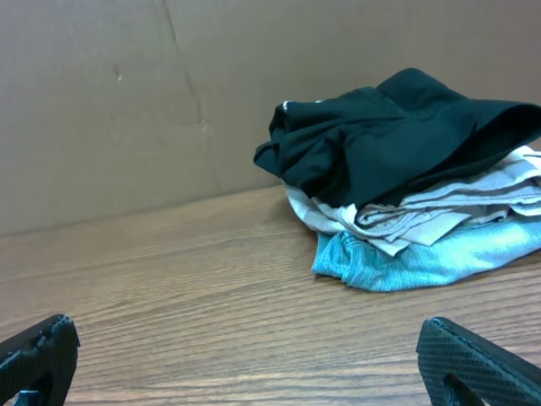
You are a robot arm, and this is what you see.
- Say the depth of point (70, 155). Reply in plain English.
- The photo places point (70, 155) at a depth of 602 mm.
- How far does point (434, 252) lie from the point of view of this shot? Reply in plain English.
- The scene depth at point (434, 252) is 351 mm.
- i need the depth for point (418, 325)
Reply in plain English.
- The z-distance from the camera to point (418, 325) is 319 mm.
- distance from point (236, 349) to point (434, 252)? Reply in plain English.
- Straight-line distance, point (236, 349) to point (434, 252): 205 mm.
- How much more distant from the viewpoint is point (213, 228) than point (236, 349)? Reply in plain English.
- Compared with point (236, 349), point (213, 228) is farther from the lens by 213 mm.
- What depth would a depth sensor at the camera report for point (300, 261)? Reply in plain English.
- The estimated depth of point (300, 261) from the camera is 432 mm.
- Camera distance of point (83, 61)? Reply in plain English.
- Measured from the camera, point (83, 61) is 528 mm away.
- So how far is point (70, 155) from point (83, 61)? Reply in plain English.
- A straight line from point (70, 155) to point (83, 61) would be 162 mm long.
